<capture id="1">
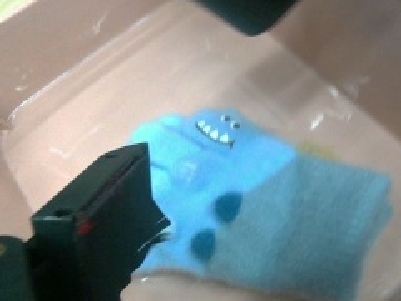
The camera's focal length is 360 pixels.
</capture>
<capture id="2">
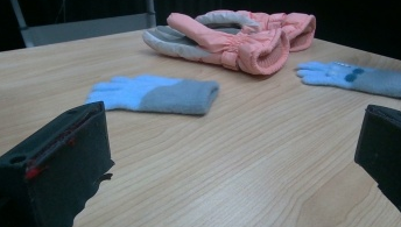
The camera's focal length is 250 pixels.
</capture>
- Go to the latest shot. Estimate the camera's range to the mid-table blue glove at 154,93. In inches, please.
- 10.1 inches
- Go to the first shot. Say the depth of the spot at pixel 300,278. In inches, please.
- 5.6 inches
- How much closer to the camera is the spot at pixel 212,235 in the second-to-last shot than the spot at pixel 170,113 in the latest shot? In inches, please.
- 3.8 inches
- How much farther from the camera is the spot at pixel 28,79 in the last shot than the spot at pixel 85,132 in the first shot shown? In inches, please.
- 3.4 inches
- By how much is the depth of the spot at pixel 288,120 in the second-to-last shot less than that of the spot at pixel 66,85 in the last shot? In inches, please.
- 4.1 inches
